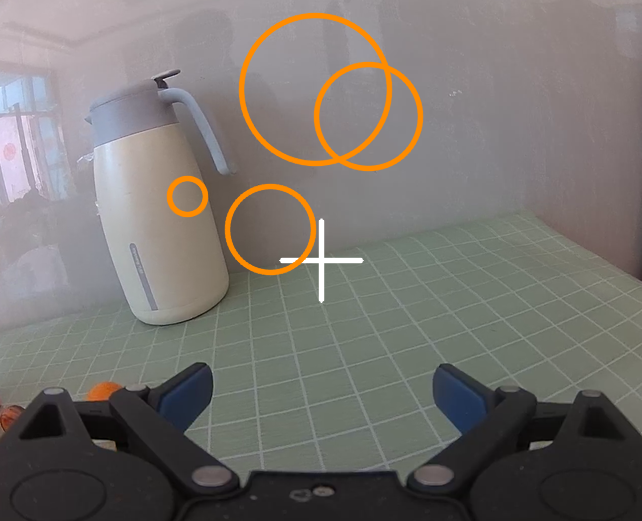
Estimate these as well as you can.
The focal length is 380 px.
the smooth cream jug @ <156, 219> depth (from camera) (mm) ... 354
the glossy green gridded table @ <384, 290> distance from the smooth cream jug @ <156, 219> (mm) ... 246
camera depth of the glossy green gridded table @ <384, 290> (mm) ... 392
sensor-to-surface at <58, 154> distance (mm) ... 419
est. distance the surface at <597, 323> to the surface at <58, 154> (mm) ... 665
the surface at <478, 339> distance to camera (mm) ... 290
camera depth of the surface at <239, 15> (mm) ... 404
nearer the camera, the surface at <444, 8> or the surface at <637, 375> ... surface at <637, 375>
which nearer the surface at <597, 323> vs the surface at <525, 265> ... surface at <597, 323>
